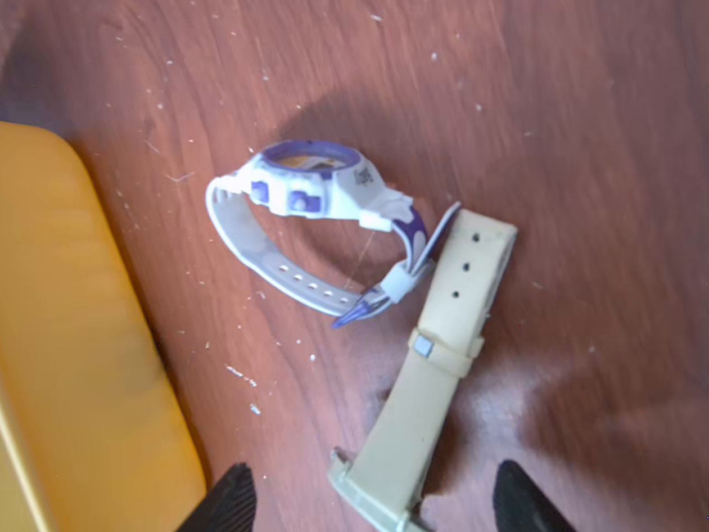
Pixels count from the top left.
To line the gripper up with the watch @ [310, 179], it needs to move 0.016 m left.
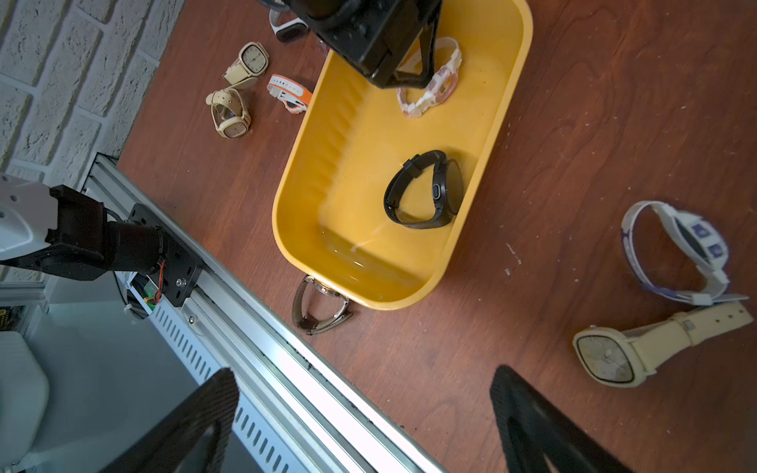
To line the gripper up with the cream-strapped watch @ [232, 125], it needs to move 0.182 m left.
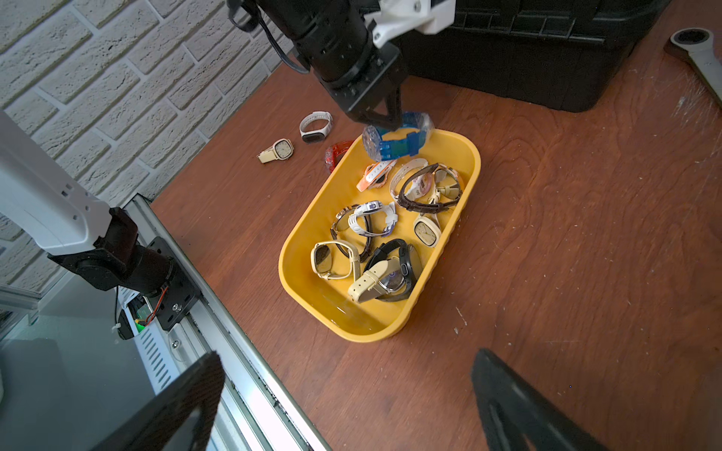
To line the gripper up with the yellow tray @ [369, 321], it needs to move 0.020 m right.
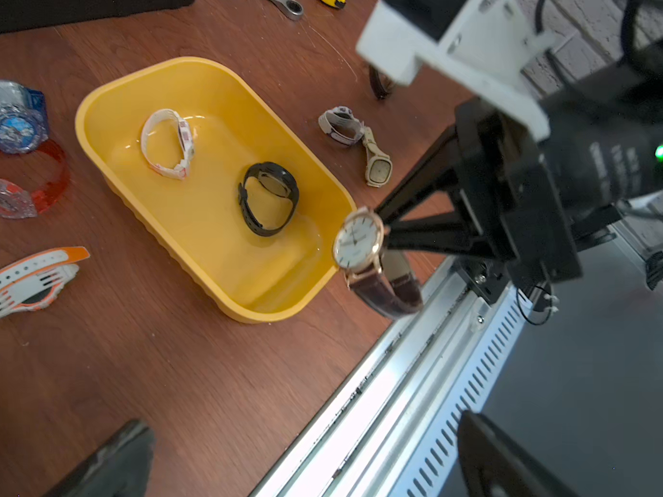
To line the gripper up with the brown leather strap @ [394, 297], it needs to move 0.049 m right.
